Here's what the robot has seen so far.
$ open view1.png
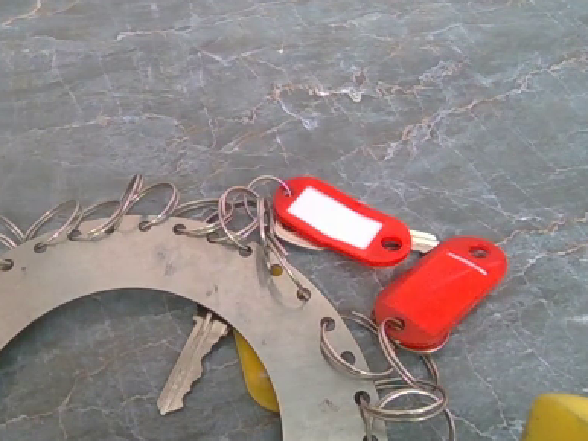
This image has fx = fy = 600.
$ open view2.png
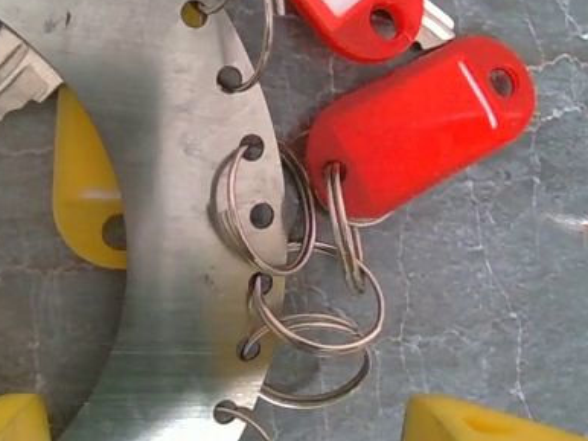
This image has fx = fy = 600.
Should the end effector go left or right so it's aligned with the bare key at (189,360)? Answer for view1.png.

left

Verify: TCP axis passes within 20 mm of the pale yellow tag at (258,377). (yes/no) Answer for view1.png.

no

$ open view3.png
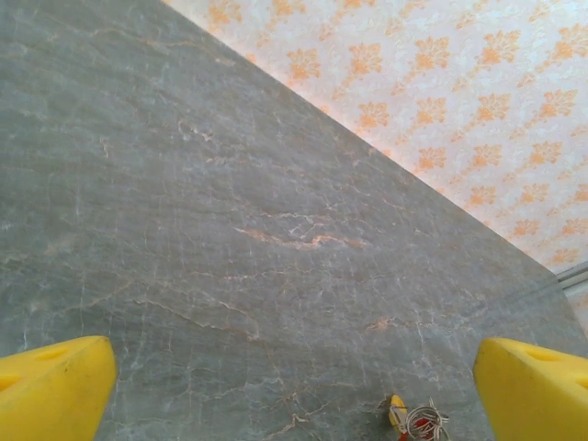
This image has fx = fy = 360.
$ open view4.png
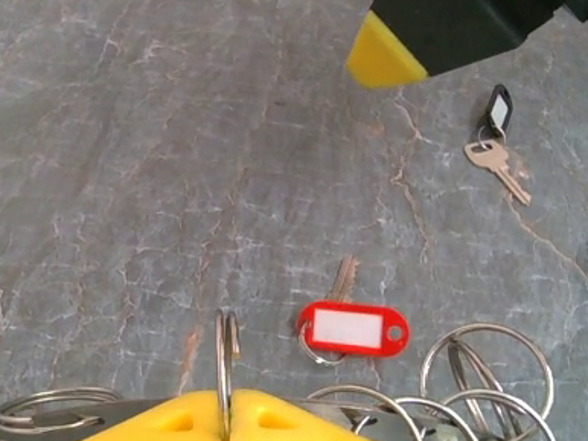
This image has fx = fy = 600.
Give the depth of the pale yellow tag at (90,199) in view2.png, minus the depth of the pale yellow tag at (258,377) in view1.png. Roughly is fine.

-73 mm

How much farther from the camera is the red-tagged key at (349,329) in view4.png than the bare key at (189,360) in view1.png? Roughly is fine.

91 mm

